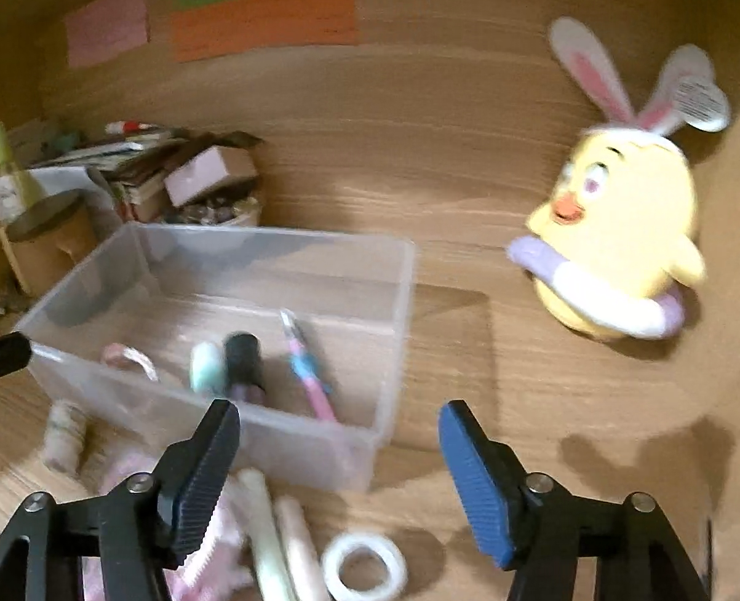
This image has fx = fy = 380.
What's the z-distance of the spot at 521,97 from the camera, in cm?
Roughly 30.9 centimeters.
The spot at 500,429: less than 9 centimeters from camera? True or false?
false
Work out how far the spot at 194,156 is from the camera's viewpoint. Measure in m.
Roughly 0.327 meters.
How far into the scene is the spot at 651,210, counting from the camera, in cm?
The spot at 651,210 sits about 20.8 centimeters away.
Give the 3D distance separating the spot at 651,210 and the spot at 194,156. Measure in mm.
The distance is about 395 millimeters.
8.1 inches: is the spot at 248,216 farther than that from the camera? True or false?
true
